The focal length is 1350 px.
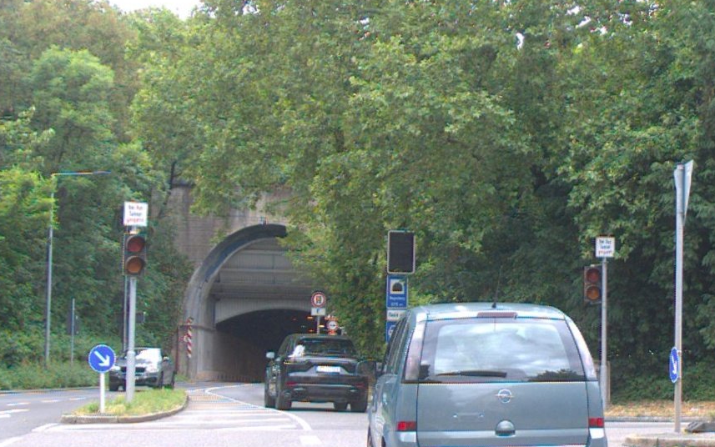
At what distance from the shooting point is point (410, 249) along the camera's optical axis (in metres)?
38.9

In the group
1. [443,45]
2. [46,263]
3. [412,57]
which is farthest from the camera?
[46,263]

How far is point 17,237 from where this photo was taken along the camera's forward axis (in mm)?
51121

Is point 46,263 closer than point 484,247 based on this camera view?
No

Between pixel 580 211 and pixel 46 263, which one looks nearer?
pixel 580 211

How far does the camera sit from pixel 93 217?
64.5 m

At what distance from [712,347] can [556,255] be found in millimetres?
4955

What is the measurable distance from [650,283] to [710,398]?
2.83 m

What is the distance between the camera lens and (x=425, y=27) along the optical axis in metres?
30.4

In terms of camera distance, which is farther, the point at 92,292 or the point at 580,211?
the point at 92,292

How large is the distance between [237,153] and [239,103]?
157 cm

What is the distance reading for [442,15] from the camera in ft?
98.7

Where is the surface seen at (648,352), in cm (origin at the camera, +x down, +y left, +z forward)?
(286, -678, 3087)

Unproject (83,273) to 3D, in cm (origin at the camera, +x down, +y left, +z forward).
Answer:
(232, 1302, 6668)

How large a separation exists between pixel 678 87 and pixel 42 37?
42.7 m

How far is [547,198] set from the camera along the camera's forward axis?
113ft

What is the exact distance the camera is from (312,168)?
44.0 metres

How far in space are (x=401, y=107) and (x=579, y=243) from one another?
201 inches

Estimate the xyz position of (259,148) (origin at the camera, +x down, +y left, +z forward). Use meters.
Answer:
(-2.27, 3.07, 44.02)

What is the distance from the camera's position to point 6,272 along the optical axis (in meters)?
52.6

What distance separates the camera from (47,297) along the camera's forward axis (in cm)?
6186

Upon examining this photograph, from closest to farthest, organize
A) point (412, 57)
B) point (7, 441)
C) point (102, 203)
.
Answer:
point (7, 441)
point (412, 57)
point (102, 203)

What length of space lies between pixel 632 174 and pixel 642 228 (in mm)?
1649
